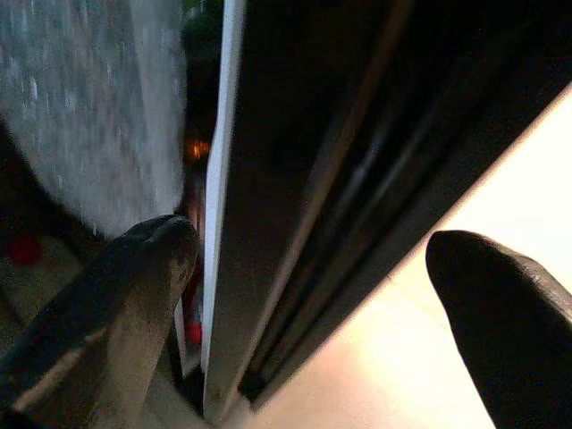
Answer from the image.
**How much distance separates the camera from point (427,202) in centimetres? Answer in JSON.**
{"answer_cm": 11.9}

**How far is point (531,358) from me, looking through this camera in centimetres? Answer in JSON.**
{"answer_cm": 6.6}

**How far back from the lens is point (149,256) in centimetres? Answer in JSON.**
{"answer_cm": 7.5}

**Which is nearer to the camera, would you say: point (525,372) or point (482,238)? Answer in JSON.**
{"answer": "point (525,372)"}

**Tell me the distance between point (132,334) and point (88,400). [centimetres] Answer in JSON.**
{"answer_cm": 1.2}

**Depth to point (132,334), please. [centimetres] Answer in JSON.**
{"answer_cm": 6.6}

